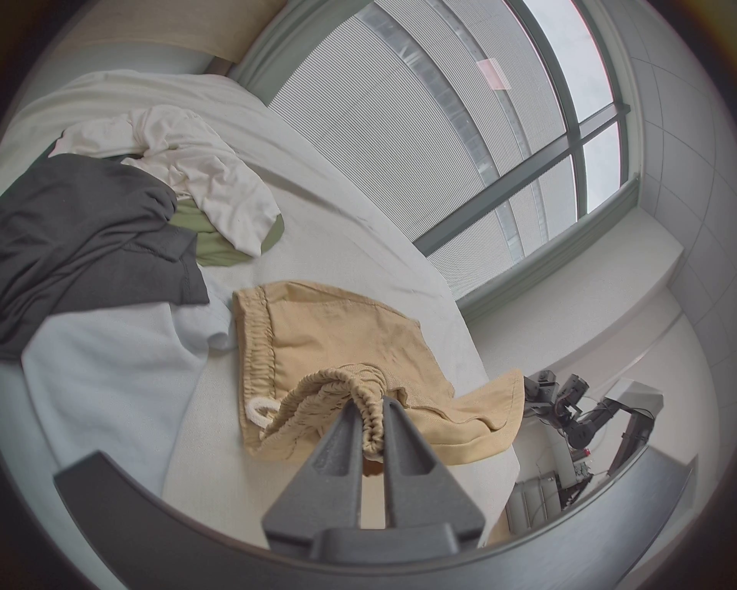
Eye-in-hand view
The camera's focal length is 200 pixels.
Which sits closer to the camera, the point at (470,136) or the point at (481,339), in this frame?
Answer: point at (470,136)
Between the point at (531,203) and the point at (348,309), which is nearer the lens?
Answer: point at (348,309)
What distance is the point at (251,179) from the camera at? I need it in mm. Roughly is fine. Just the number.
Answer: 253
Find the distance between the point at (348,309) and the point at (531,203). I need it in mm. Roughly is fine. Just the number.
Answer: 1746
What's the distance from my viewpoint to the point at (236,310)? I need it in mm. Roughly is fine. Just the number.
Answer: 176
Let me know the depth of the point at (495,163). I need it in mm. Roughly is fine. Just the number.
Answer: 1087
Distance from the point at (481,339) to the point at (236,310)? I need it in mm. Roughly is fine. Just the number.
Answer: 2163
